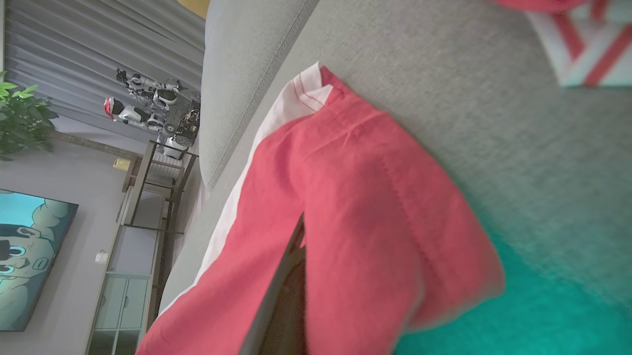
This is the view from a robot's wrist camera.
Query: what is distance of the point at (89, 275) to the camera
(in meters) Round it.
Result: Around 2.03 m.
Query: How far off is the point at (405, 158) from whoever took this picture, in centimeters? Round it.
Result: Around 9 cm.
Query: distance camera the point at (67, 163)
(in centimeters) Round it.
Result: Around 260 cm.
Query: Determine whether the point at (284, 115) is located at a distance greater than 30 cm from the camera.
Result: No.
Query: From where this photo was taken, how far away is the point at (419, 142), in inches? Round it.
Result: Around 4 in.
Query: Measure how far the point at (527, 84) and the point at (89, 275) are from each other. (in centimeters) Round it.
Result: Around 290 cm.
